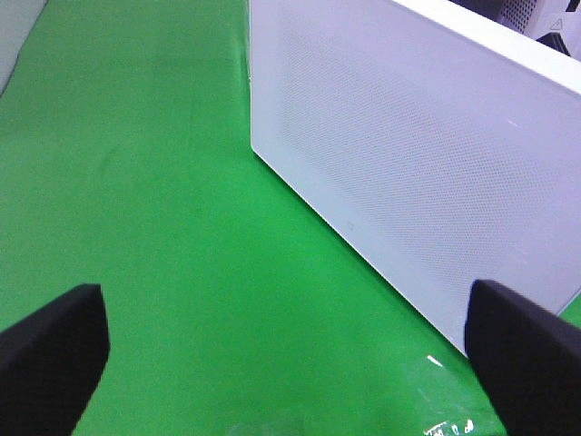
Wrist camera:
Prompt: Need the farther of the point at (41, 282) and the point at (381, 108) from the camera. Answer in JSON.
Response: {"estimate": "point at (41, 282)"}

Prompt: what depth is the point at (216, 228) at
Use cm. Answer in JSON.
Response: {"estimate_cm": 46.3}

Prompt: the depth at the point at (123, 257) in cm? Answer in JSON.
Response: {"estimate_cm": 43.8}

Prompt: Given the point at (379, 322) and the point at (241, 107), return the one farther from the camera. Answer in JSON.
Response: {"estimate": "point at (241, 107)"}

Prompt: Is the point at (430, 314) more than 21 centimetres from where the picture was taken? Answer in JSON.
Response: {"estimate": true}

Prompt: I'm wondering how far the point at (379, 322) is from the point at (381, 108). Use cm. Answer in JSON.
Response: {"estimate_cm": 19.1}

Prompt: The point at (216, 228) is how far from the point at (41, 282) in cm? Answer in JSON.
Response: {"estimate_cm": 16.7}

